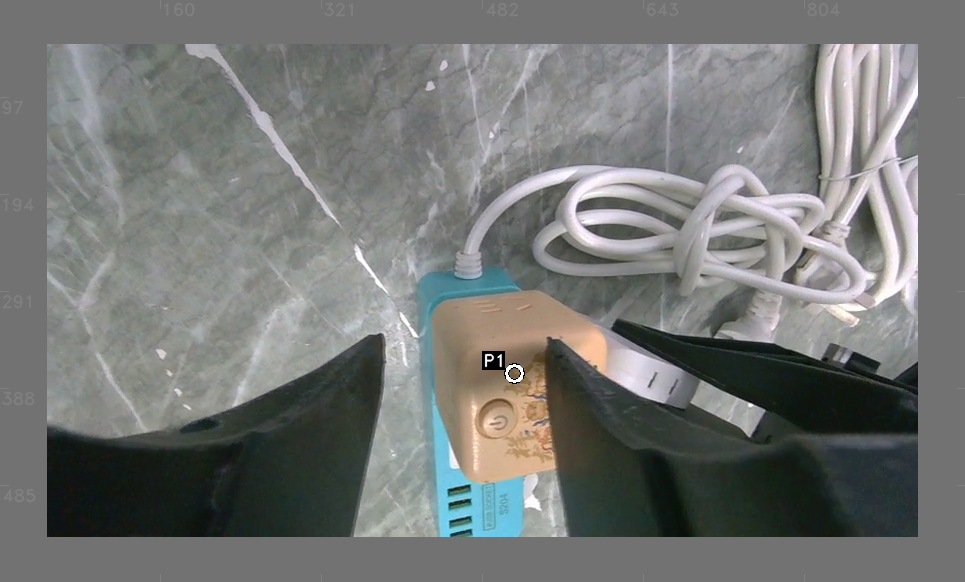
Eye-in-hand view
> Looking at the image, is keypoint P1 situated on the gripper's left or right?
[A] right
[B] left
A
